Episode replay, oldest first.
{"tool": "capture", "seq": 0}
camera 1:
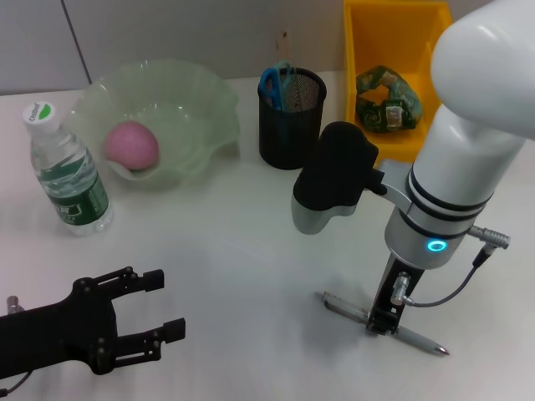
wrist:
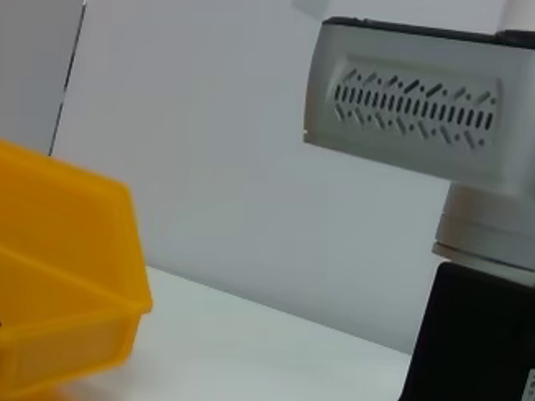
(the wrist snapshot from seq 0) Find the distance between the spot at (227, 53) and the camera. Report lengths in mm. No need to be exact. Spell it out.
eight hundred seventy-four millimetres

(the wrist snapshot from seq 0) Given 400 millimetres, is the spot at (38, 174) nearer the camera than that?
no

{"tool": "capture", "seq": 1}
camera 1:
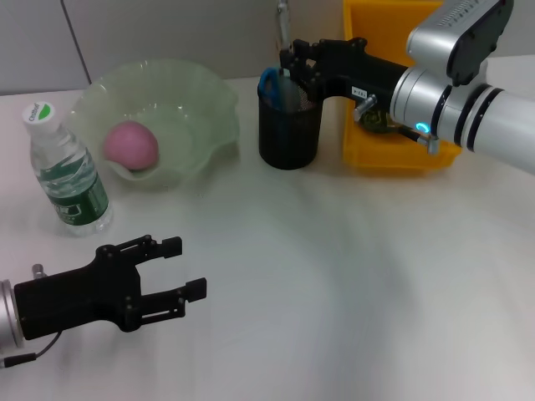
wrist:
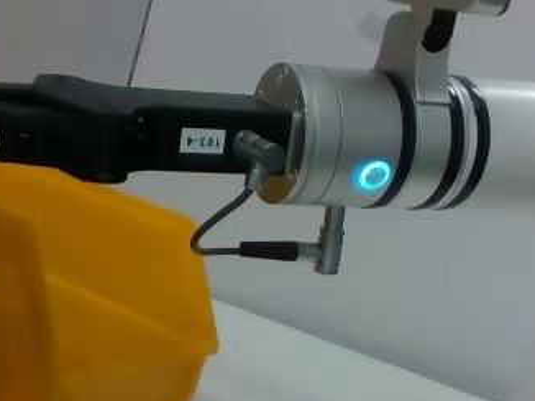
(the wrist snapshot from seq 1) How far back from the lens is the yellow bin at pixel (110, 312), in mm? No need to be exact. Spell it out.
five hundred forty millimetres

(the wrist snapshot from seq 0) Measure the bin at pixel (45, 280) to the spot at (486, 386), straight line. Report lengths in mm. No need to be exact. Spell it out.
three hundred five millimetres

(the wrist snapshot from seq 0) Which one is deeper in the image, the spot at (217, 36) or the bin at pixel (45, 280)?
the spot at (217, 36)

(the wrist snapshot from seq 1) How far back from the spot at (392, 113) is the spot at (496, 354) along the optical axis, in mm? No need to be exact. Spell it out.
four hundred fifty-six millimetres

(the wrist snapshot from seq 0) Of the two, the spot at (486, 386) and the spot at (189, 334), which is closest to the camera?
the spot at (486, 386)

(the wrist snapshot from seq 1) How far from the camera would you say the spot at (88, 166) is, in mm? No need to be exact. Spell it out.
three hundred fifty millimetres

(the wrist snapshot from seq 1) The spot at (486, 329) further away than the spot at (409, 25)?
yes

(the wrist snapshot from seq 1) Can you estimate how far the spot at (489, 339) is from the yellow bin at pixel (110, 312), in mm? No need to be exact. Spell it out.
four hundred three millimetres

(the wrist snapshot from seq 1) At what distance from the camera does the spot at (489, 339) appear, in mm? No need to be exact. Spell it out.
eight hundred thirty-seven millimetres

